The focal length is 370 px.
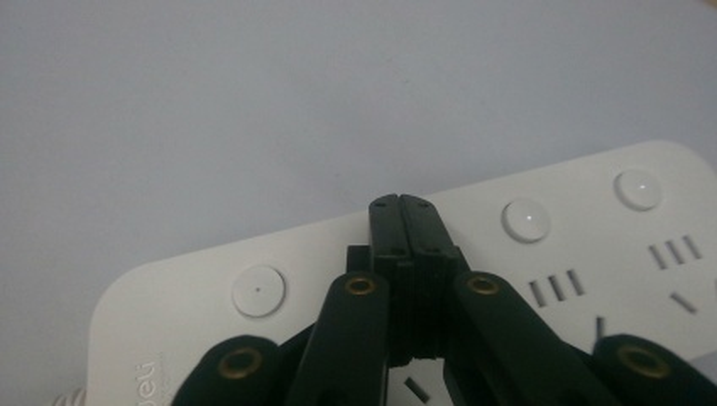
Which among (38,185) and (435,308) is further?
(38,185)

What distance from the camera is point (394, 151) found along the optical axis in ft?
0.524

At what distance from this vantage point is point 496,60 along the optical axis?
183mm

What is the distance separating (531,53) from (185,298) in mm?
190

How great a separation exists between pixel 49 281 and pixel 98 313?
0.052 m

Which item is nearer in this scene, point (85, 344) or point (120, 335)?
point (120, 335)

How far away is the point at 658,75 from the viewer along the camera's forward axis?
0.184 m

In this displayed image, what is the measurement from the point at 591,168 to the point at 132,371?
0.493 ft

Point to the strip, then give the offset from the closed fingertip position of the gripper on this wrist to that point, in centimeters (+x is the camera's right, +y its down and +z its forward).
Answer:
[592,220], offset (6.6, -0.1, 0.4)

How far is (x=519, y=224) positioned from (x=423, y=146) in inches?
2.39

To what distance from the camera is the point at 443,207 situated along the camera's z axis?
116 millimetres

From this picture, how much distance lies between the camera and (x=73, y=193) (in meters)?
0.145

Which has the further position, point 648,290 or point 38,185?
point 38,185

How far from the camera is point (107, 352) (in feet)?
0.312

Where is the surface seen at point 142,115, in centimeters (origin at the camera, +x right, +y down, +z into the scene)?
(-9.5, -3.8, 16.1)

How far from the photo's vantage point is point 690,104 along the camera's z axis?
0.178 m

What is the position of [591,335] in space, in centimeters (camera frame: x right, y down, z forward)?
(6.5, 3.7, 10.2)

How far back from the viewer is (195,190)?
5.83 inches
